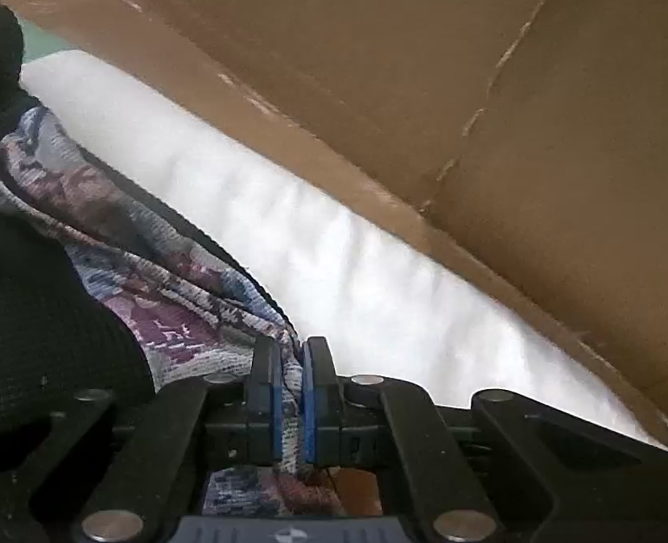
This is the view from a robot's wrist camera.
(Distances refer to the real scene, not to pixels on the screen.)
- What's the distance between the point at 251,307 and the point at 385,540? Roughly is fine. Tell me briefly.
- I get 9 cm.
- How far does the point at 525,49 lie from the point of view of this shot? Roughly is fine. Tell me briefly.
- The depth is 14 cm.
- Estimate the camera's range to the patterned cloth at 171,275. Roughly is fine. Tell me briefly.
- Approximately 14 cm.
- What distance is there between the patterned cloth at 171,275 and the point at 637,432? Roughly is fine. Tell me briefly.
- Close to 17 cm.
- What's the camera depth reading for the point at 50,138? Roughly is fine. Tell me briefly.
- The camera is 15 cm from the point at 50,138.
